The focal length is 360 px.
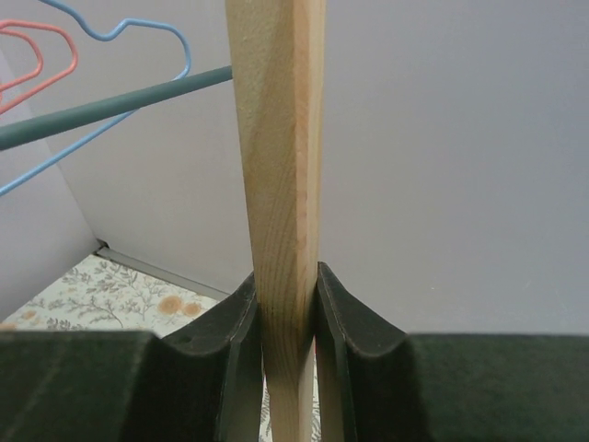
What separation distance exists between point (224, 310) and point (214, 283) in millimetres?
573

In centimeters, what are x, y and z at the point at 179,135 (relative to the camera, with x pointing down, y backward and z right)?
(-12.1, -48.9, -15.7)

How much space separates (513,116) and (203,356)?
0.34 metres

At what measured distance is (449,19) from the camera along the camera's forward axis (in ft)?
0.93

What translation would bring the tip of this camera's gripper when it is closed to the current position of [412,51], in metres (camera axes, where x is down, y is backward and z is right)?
(-0.168, -0.159, 0.103)

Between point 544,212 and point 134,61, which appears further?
point 134,61

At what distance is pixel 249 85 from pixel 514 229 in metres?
0.37

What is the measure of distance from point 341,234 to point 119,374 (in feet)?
1.40

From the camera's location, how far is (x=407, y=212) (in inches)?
15.58

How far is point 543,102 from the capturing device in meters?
0.29

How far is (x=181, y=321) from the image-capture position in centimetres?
57.2

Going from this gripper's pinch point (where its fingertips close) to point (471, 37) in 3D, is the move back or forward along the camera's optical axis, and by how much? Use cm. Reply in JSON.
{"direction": "forward", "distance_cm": 13.4}

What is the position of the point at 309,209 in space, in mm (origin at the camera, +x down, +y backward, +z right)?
(-4, -84, 3)

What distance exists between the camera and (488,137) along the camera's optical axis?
0.32 metres

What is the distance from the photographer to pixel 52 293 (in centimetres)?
63.3

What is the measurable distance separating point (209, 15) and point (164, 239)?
1.273 feet

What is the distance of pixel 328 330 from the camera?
82 mm

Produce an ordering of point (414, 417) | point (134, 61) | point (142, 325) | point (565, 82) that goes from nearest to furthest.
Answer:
point (414, 417) < point (565, 82) < point (134, 61) < point (142, 325)

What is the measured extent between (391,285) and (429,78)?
0.837 feet

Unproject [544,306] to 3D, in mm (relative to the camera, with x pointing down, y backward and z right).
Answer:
(87, -384, 268)

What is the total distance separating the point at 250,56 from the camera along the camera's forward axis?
0.207 feet

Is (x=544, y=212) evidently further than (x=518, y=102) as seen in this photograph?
Yes

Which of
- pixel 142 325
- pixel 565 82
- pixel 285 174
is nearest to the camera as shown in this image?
pixel 285 174

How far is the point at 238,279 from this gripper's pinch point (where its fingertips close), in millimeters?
473

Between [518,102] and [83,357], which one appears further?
[518,102]

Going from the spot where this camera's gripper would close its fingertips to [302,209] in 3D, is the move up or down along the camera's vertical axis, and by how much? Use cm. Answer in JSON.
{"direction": "up", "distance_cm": 2.3}

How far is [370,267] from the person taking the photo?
0.46 meters
